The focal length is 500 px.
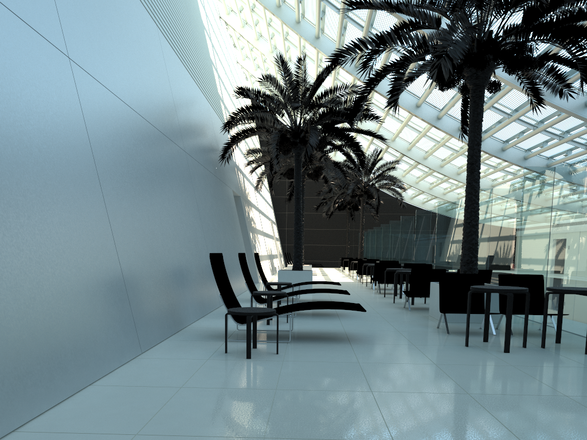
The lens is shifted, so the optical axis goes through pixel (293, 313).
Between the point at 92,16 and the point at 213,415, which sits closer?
the point at 213,415

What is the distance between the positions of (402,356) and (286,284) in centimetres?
521

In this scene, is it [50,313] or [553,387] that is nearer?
[50,313]

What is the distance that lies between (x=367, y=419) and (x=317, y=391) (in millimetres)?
776

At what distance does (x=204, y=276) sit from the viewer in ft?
31.9

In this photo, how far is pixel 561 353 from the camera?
606cm

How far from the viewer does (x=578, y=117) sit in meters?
14.1

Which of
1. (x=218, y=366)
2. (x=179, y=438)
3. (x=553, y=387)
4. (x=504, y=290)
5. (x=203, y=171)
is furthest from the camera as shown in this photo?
(x=203, y=171)

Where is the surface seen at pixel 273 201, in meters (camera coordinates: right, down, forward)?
(-1.58, -8.69, 38.89)

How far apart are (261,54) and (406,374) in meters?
27.0

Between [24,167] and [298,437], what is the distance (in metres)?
3.06

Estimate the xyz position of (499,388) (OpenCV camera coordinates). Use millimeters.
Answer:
(1830, 670, 4451)

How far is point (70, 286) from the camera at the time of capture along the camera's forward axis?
172 inches

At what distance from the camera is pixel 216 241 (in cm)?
1184

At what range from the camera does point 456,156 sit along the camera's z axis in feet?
76.0

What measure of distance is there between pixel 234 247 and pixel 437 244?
18.9ft

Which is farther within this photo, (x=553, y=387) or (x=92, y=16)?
(x=92, y=16)

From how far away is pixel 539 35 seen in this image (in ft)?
25.4

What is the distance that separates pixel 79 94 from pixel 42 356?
3.23 meters

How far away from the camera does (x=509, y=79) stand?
13.9 meters

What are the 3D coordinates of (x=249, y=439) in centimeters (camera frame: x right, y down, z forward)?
(-28, 80, 316)

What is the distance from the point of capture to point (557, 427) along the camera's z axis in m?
3.46

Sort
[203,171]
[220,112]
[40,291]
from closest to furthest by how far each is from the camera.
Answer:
[40,291]
[203,171]
[220,112]
